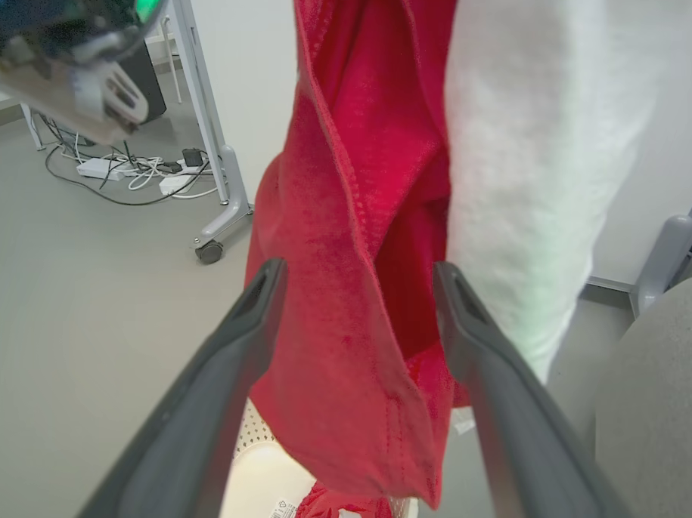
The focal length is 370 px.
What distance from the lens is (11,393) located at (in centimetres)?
68.5

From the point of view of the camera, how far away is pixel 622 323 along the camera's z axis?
0.698 metres

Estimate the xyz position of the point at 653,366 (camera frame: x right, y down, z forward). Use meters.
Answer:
(0.297, 0.105, 0.336)

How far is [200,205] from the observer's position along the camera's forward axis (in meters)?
1.192

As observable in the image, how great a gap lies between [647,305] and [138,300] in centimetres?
105.0

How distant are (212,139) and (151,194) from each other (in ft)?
1.114

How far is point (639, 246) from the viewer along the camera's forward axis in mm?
627

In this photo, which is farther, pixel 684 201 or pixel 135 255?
pixel 135 255

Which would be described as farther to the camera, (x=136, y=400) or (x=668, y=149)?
(x=136, y=400)

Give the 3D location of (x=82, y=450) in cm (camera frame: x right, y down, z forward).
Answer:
(-42.1, 30.6, 59.1)

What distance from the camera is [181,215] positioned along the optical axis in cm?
114.4

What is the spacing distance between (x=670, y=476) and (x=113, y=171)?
1.676 metres

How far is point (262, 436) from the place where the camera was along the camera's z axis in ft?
1.768

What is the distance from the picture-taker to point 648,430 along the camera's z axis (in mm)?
307

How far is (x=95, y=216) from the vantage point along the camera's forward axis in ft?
3.839

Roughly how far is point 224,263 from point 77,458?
0.488 meters
